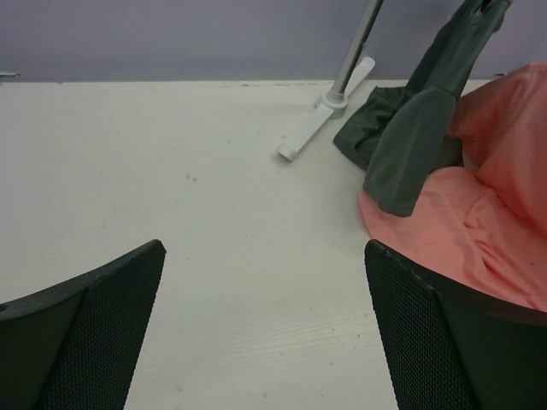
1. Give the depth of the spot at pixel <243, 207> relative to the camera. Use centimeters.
49.9 cm
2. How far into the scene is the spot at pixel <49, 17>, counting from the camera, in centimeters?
53.7 cm
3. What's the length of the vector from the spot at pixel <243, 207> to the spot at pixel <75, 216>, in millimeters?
229 mm
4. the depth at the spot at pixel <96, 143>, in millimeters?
523 mm
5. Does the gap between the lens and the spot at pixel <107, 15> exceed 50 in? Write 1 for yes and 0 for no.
0
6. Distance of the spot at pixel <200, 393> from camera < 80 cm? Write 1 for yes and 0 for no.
1
